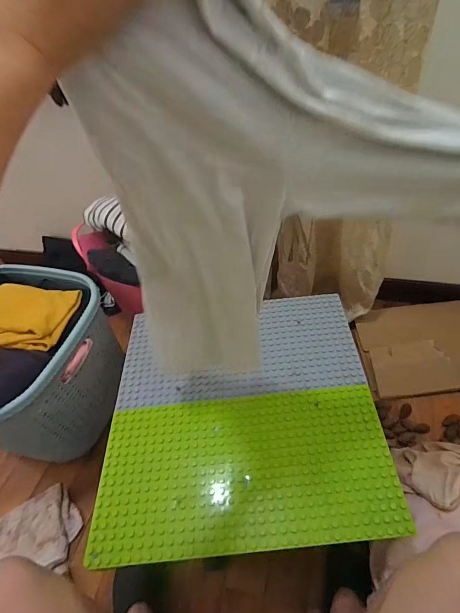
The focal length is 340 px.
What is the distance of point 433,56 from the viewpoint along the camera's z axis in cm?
99.0

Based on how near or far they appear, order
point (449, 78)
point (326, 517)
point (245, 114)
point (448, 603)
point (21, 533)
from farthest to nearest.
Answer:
point (449, 78) > point (21, 533) > point (326, 517) > point (448, 603) > point (245, 114)

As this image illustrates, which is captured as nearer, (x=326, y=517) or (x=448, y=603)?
(x=448, y=603)

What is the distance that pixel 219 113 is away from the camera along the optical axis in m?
0.303

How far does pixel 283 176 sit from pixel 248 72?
0.098 metres

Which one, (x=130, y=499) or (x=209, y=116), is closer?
(x=209, y=116)

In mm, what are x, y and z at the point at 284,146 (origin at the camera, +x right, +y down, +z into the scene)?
(54, -154, 324)

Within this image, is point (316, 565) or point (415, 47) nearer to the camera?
point (415, 47)

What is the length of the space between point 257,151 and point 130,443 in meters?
0.550

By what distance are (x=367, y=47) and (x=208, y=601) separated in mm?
1124

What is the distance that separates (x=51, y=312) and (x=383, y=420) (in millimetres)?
898

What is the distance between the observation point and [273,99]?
294 mm

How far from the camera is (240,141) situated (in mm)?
322

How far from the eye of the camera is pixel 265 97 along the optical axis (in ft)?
0.961

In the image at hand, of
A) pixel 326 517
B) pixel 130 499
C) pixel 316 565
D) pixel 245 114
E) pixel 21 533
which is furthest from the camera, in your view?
pixel 21 533

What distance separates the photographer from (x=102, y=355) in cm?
88.4

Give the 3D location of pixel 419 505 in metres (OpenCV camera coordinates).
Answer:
(0.377, 0.397, 0.629)

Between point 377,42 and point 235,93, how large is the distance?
0.482 meters

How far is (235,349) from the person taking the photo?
0.557 metres

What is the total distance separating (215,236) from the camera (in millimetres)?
410

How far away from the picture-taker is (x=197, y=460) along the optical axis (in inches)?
23.50

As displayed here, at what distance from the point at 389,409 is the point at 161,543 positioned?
68.6cm

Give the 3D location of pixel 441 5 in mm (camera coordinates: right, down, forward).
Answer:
(601, -852, 920)
